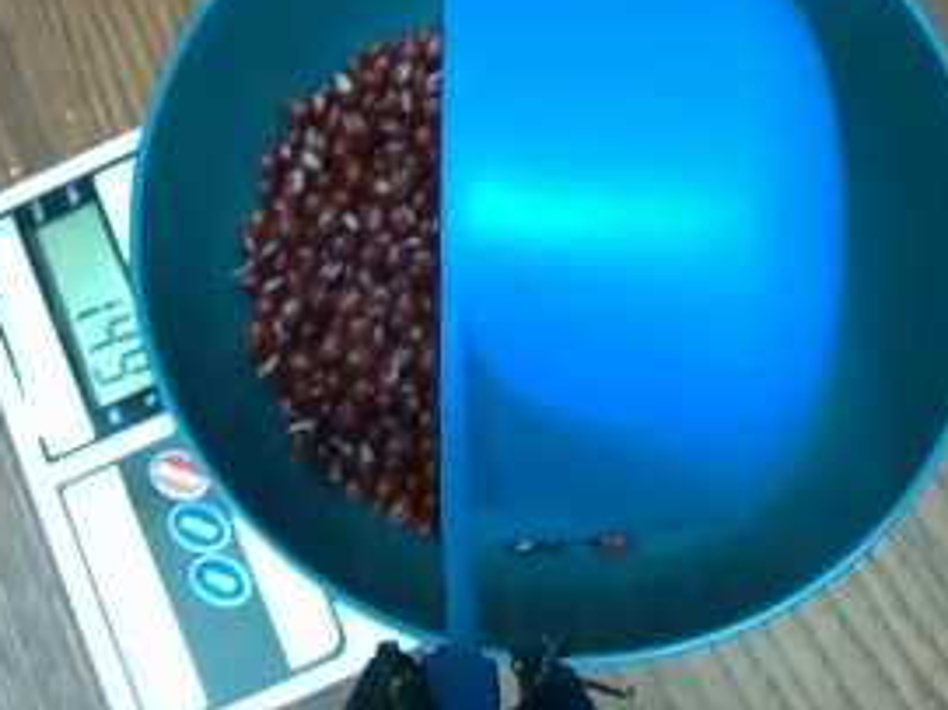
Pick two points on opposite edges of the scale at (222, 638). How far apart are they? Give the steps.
Physical size ≈ 15.3 cm
Edges: (14, 188), (274, 707)
Apparent size = sqrt((274 - 14)^2 + (707 - 188)^2) = 580 px
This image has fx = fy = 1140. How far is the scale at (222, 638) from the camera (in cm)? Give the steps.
Depth = focal length * physical size / apparent size = 1140 * 15.3 / 580 = 30.1 cm
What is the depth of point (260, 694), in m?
0.280
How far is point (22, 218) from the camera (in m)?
0.304
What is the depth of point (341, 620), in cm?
28.1
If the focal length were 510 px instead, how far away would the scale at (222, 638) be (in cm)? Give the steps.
Depth = focal length * physical size / apparent size = 510 * 15.3 / 580 = 13.5 cm
